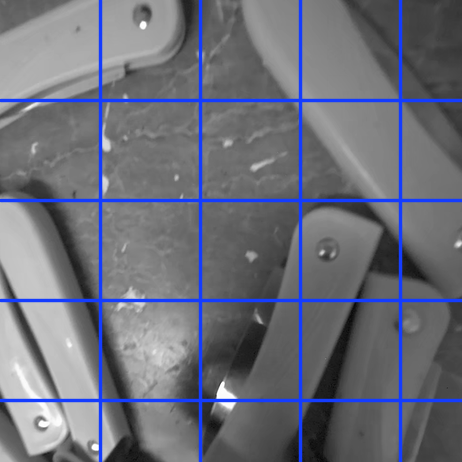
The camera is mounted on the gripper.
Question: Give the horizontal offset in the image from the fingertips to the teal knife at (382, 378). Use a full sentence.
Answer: Relative to the jaws, the side-to-side position of the teal knife at (382, 378) is 1.8 inches to the right.

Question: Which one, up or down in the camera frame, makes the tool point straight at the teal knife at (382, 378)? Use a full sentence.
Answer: To aim directly at the teal knife at (382, 378), the end effector must shift, in its own camera frame, up.

